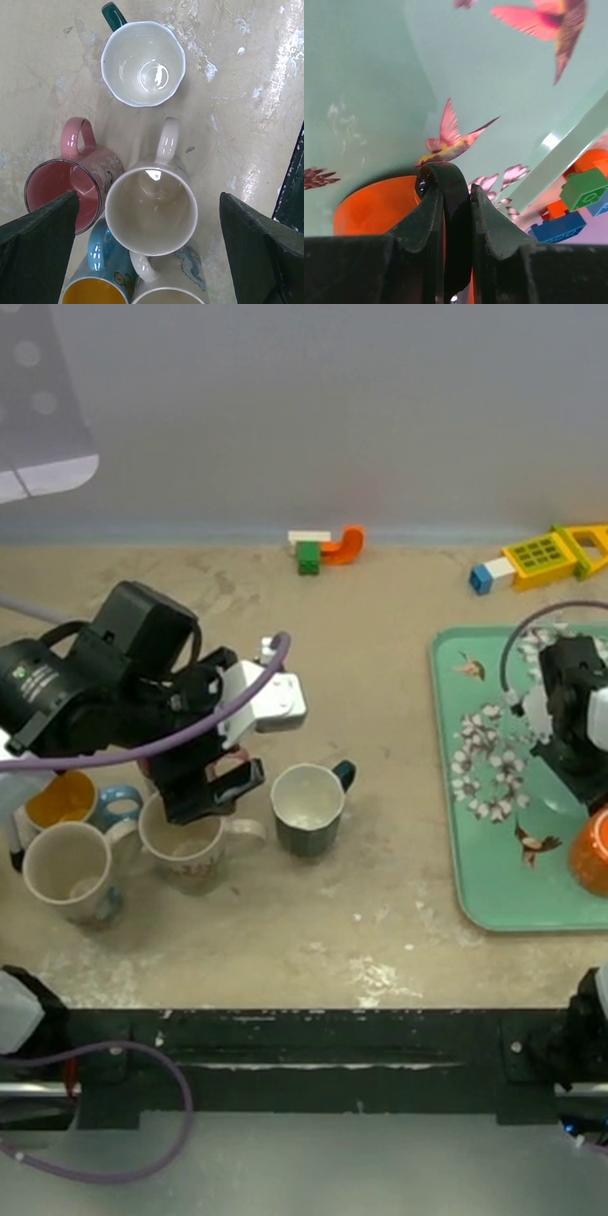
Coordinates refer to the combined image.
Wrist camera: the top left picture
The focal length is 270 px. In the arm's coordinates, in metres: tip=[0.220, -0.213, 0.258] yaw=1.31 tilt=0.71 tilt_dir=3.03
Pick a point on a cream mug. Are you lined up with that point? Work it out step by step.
Cream mug: pixel (151, 212)
Where the gripper would land if lowered straight down: (168, 163)
Gap right in the image ~ -0.027 m
Gap up in the image ~ -0.074 m
Image right, in the arm's axes = (cos(yaw), sin(yaw)) = (cos(1.31), sin(1.31)) = (0.258, 0.966)
Image up, in the arm's axes = (-sin(yaw), cos(yaw)) = (-0.966, 0.258)
Move = gap right * image right + gap up * image up = -0.027 * (0.258, 0.966) + (-0.074) * (-0.966, 0.258) = (0.065, -0.045) m
Target = tip + move = (0.220, -0.213) + (0.065, -0.045) = (0.285, -0.258) m
Length of the move = sqrt(0.065**2 + (-0.045)**2) = 0.079 m
Lined up (within 0.02 m)? 0.079 >= 0.02, so no
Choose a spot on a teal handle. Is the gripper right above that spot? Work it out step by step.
Teal handle: pixel (113, 16)
Where the gripper would land if lowered straight down: (168, 163)
Gap right in the image ~ -0.060 m
Gap up in the image ~ 0.143 m
Image right, in the arm's axes = (cos(yaw), sin(yaw)) = (cos(1.31), sin(1.31)) = (0.258, 0.966)
Image up, in the arm's axes = (-sin(yaw), cos(yaw)) = (-0.966, 0.258)
Move = gap right * image right + gap up * image up = -0.060 * (0.258, 0.966) + 0.143 * (-0.966, 0.258) = (-0.154, -0.021) m
Target = tip + move = (0.220, -0.213) + (-0.154, -0.021) = (0.066, -0.234) m
Length of the move = sqrt((-0.154)**2 + (-0.021)**2) = 0.155 m
Lined up (within 0.02 m)? 0.155 >= 0.02, so no
